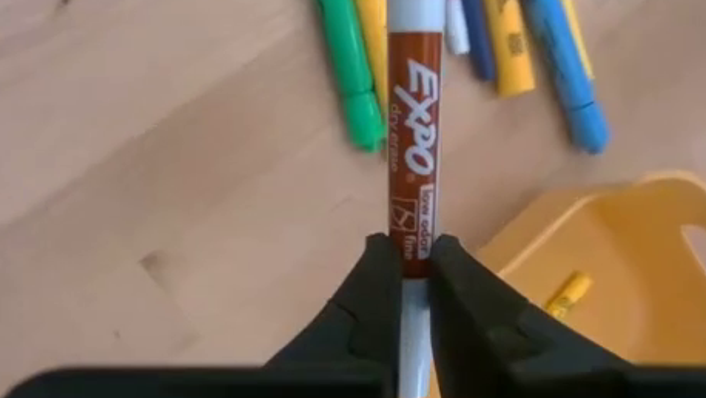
deeper object, pixel x=125, y=16 vs the brown marker located at x=413, y=134 ... Pixel x=125, y=16
lens-to-pixel x=404, y=102 distance ... 0.093 m
depth at pixel x=278, y=279 ... 0.253 m
pixel x=199, y=292 distance from viewpoint ... 0.241 m
